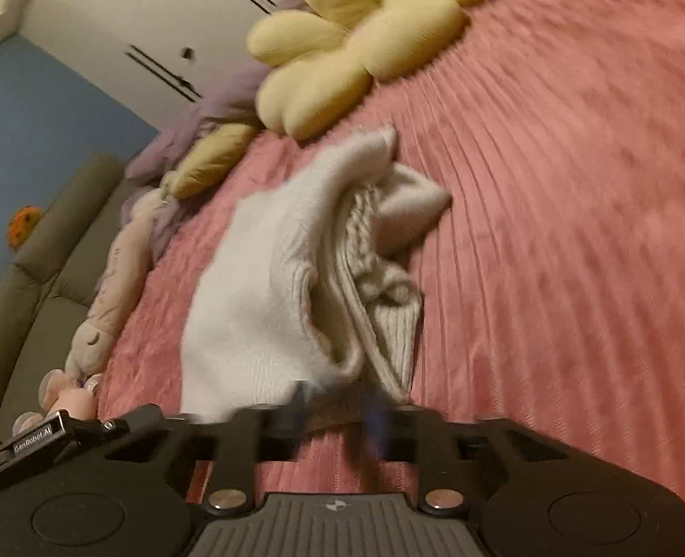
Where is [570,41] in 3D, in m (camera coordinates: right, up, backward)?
(0.178, 0.190, -0.202)

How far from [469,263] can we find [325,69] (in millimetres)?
417

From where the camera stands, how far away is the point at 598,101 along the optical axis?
16.3 centimetres

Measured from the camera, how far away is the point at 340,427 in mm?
180

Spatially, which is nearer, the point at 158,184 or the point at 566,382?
the point at 566,382

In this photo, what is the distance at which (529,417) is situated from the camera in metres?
0.12

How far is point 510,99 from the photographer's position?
22.9 cm

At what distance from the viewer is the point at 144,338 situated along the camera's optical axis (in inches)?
25.23

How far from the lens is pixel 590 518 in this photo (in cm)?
4.1

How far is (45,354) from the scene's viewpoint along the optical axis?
1082 mm

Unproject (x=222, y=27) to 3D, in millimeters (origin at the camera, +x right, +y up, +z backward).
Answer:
(-695, 1501, -1720)

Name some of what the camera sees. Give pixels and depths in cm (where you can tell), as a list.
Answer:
- soft toy (100,326): 78.8 cm
- grey sofa (11,297)

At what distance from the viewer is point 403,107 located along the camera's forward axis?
13.66 inches

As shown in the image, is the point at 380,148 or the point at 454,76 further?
the point at 454,76

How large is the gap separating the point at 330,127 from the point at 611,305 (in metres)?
0.43

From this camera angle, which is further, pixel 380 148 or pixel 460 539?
pixel 380 148

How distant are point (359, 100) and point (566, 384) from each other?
17.18 inches

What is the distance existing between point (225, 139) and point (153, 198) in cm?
39.4
